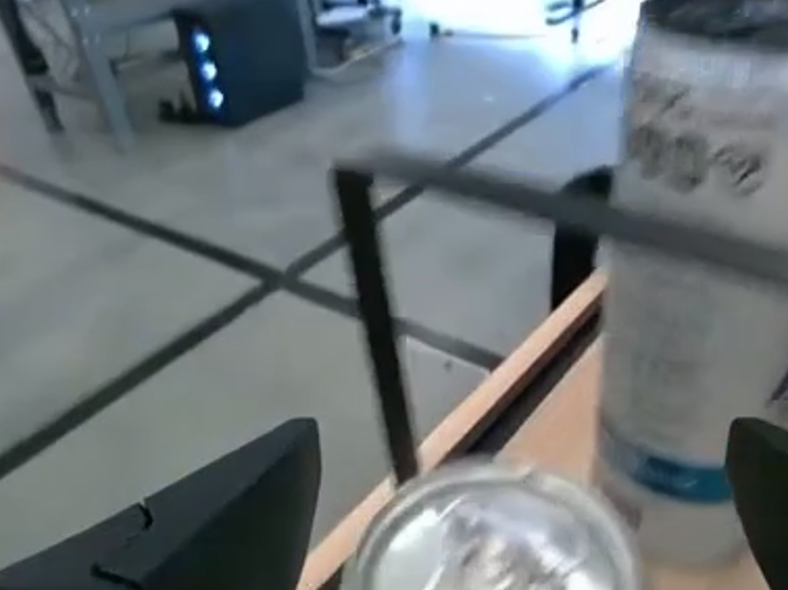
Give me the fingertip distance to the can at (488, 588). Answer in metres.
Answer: Approximately 0.030 metres.
